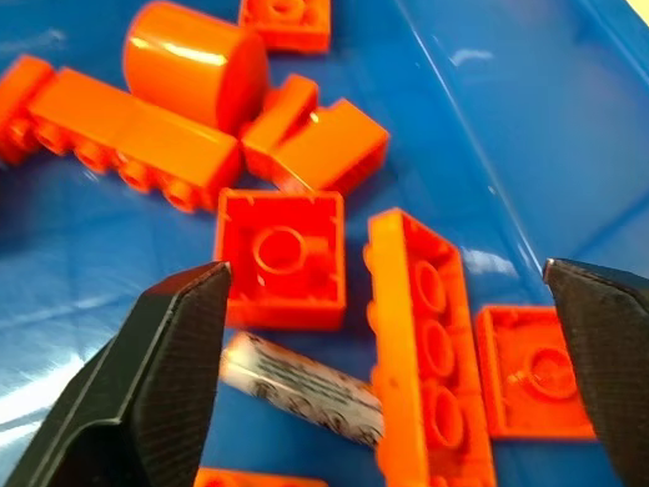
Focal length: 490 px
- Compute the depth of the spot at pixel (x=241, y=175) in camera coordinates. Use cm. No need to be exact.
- It's about 15 cm away.
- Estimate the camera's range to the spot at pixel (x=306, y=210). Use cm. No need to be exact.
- Approximately 13 cm.
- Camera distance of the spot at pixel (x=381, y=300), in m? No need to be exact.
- About 0.12 m from the camera.
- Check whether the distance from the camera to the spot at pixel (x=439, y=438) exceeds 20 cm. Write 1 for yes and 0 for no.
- 0
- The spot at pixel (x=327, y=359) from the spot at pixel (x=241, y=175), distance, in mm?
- Around 60 mm.
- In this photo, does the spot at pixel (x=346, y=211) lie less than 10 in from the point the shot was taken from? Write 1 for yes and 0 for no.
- 1
